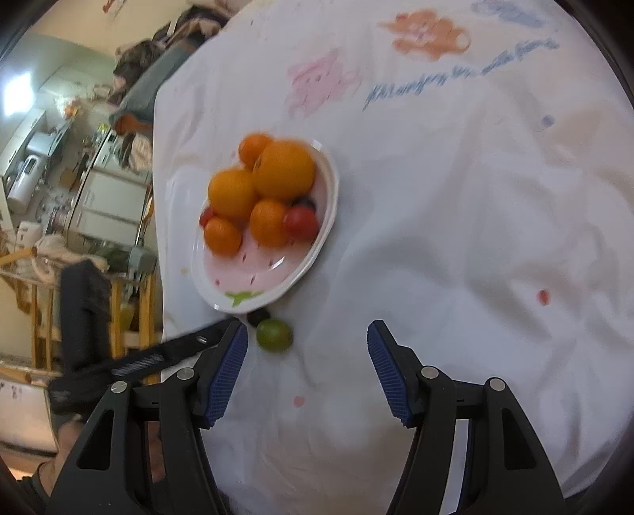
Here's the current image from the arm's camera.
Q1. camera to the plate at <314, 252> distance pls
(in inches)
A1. The camera is 7.2 in from the plate at <314, 252>.

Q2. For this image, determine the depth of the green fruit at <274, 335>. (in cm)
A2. 19.3 cm or so.

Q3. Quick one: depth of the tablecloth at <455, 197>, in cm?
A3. That's 14.1 cm.

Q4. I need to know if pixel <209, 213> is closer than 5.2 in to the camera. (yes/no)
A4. No.

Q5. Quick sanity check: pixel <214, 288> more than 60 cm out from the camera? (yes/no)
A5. No.

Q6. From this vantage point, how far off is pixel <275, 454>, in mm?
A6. About 164 mm from the camera.

